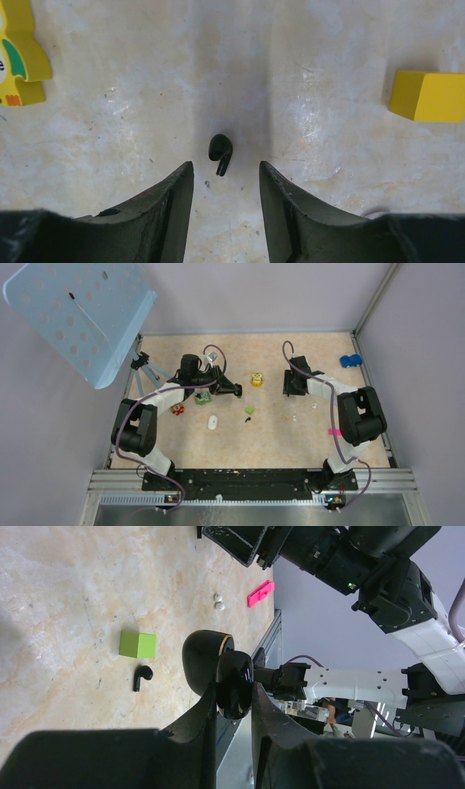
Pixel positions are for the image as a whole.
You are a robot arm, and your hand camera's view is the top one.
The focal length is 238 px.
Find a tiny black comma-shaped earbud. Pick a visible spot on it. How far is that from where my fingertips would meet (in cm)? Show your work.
Where the fingertips would meet: pixel (226, 165), depth ≈ 14.9 cm
Tiny black comma-shaped earbud: pixel (220, 150), depth ≈ 15.7 cm
Forward = object depth − fingertip depth = 15.7 − 14.9 = 0.8 cm
Right of the fingertips ≈ -0.4 cm
Down from the fingertips ≈ -0.9 cm
Straight-line distance = √(forward² + right² + down²) = √(0.8² + (-0.4)² + (-0.9)²) = 1.3 cm
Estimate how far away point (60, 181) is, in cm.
18.5
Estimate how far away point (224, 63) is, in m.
0.15
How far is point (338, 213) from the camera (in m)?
0.07
